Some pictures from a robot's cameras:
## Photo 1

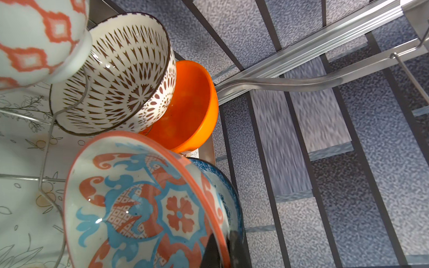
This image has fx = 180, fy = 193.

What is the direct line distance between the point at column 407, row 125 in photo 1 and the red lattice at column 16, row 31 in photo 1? 474 millimeters
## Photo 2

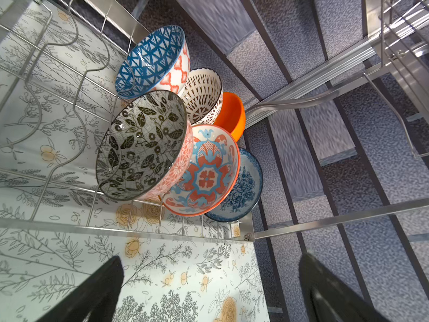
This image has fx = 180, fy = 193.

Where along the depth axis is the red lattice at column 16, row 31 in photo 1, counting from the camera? 85 millimeters
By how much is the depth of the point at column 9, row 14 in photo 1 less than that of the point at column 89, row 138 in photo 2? 147 millimeters
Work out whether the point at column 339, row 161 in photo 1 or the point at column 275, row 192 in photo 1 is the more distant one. the point at column 275, row 192 in photo 1
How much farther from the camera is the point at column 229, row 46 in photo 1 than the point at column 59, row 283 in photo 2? 220 millimeters
